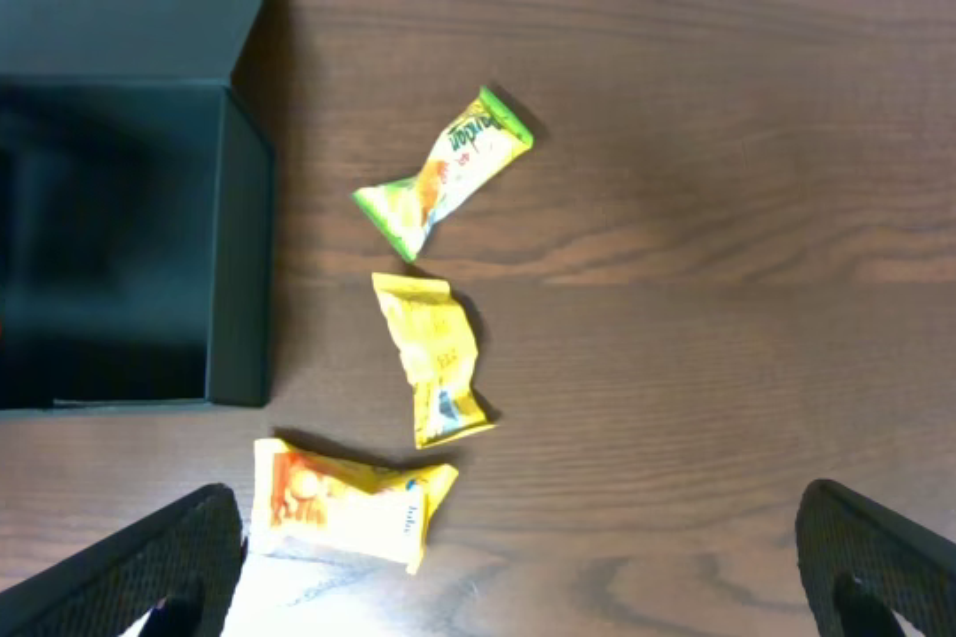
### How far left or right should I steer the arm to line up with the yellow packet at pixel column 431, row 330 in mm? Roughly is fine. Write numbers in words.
Fifty millimetres to the left

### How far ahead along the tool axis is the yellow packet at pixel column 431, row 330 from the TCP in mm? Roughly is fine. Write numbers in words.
Two hundred forty-five millimetres

